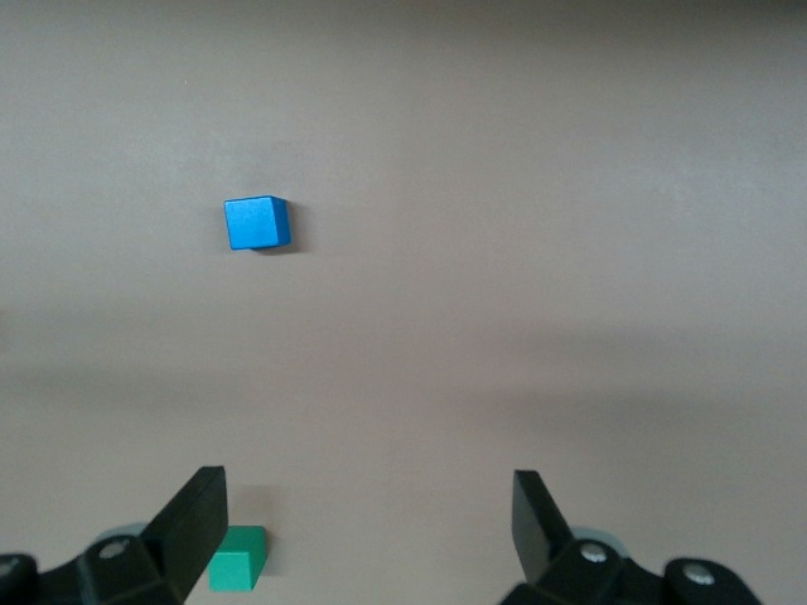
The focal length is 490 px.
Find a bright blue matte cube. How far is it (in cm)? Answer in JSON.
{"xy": [256, 219], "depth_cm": 47.9}
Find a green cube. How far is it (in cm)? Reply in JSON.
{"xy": [236, 564], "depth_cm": 54.7}
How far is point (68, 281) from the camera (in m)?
0.545
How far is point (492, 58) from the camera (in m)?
0.501
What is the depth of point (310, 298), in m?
0.542
